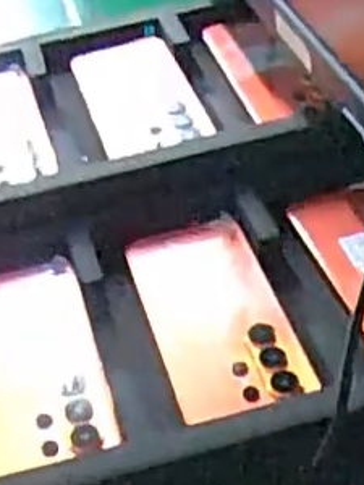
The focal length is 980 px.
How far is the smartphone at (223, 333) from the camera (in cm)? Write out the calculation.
Opposite edges: (188, 227), (253, 409)
Physical size across the line of sight ≈ 11.8 cm
Size in the image = √((253 - 188)² + (409 - 227)²) = 193 px
Depth = focal length · physical size / size in the image = 980 · 11.8 / 193 = 59.9 cm
